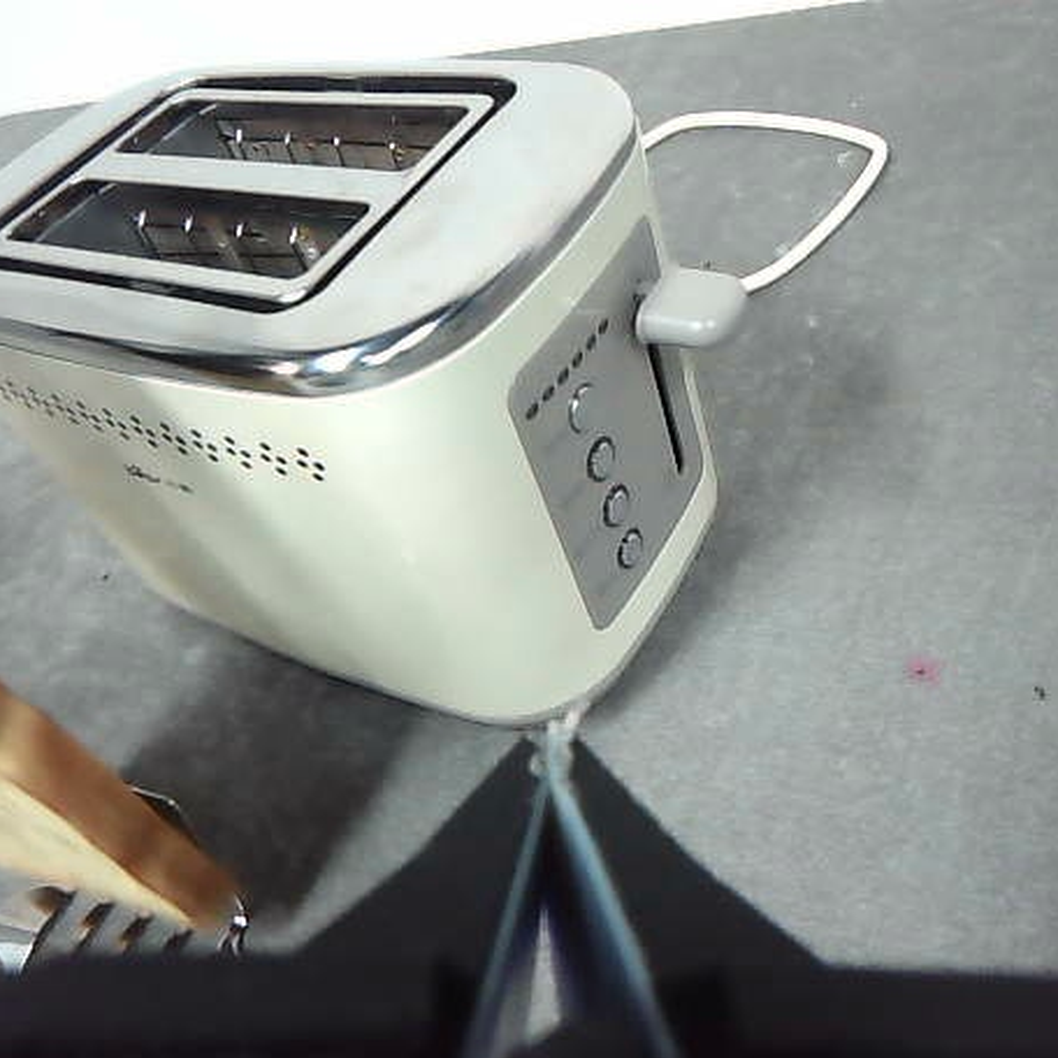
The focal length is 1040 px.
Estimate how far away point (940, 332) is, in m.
0.464
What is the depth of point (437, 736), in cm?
39.1
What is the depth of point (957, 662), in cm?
35.6
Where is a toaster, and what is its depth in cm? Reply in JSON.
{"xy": [342, 335], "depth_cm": 25.4}
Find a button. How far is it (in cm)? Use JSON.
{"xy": [604, 453], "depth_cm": 31.5}
